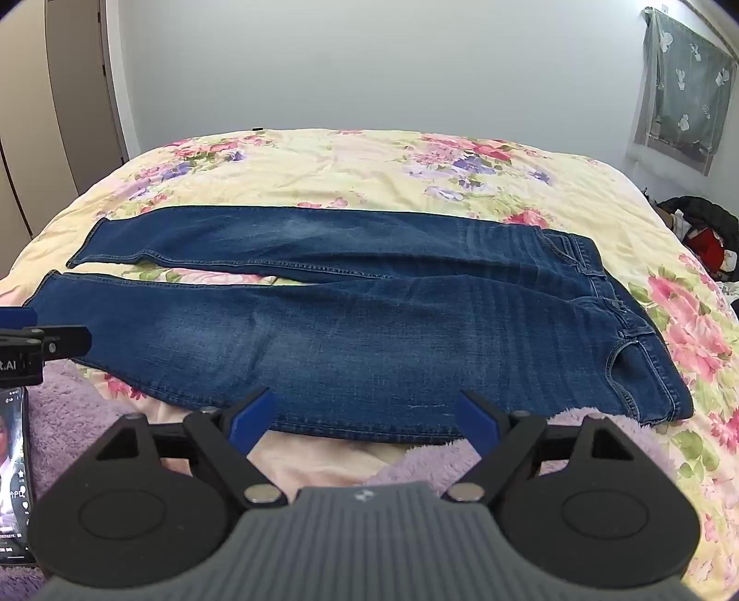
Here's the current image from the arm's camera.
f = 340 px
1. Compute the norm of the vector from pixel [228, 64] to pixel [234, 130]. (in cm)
52.4 cm
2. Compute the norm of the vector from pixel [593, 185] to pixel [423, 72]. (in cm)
143.2 cm
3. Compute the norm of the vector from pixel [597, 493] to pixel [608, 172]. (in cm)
110.4 cm
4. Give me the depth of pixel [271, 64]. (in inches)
70.1 in
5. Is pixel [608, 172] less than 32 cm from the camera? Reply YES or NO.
NO
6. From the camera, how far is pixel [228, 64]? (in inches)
71.0 in
